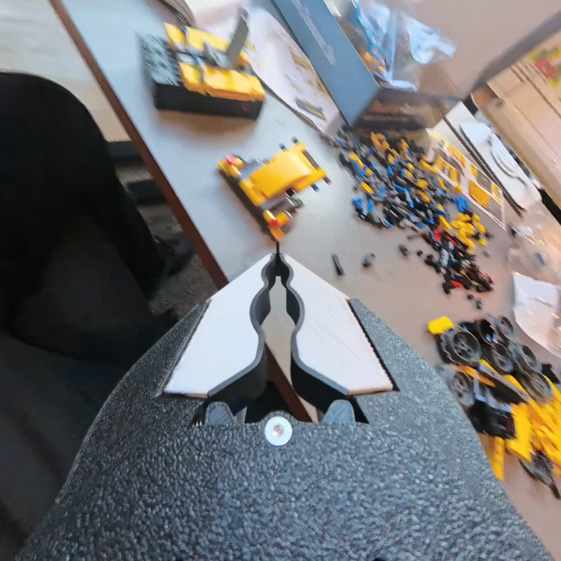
- What's the range from the camera to the box near [349, 60]? (Unit: inches) No need to be exact. Digits only.
= 12
- Depth check: which is nearer the camera, the surface at [354, 513] or the surface at [297, 101]?
= surface at [354, 513]
- How far into the scene is the surface at [560, 359], counting from the camera? (Unit: inches) No need to be exact. Digits only.
= 13
- Camera-to-surface at [348, 85] range? (Unit: inches) No need to be exact. Digits only.
= 12
